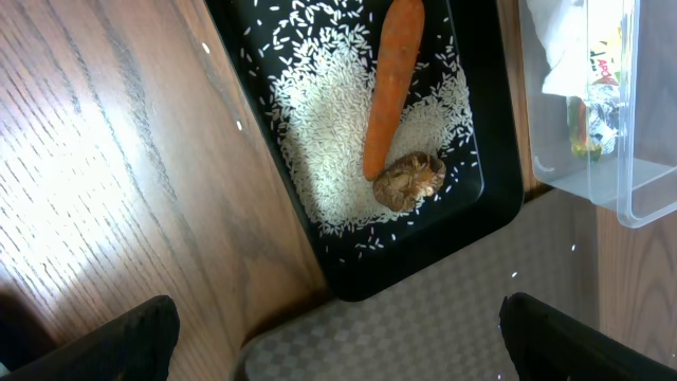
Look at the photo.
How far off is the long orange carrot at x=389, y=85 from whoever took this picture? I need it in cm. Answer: That's 24.7 cm.
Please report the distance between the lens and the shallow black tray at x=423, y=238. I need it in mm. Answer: Estimated at 320 mm.
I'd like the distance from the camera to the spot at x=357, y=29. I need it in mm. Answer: 250 mm or so.
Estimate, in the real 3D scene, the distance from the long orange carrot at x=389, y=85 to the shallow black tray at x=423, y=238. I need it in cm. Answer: 14.7 cm or so.
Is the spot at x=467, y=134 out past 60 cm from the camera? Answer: nope
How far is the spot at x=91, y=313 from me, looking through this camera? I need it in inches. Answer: 10.0 in, roughly.
